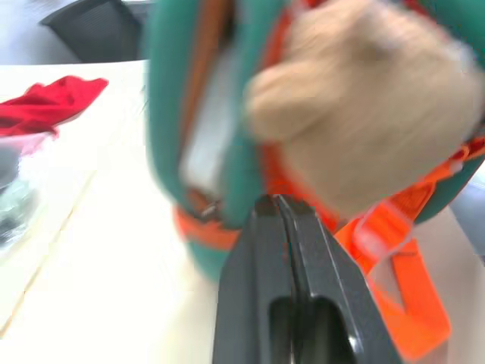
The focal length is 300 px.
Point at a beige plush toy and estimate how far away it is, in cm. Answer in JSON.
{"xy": [373, 96], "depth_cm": 9.0}
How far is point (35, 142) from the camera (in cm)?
37.5
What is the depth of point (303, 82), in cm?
8.9
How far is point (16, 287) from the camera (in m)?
0.27
